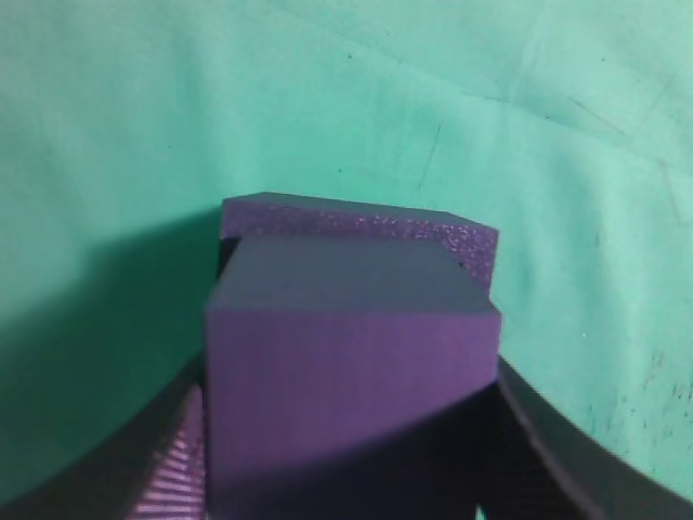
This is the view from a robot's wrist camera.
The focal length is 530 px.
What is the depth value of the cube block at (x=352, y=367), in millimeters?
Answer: About 97 millimeters from the camera.
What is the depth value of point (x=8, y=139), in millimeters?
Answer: About 231 millimeters from the camera.
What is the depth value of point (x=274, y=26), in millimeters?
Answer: About 227 millimeters from the camera.
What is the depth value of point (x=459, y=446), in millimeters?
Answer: About 102 millimeters from the camera.
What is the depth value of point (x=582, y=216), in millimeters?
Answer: About 236 millimeters from the camera.
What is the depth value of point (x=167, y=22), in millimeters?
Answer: About 227 millimeters from the camera.
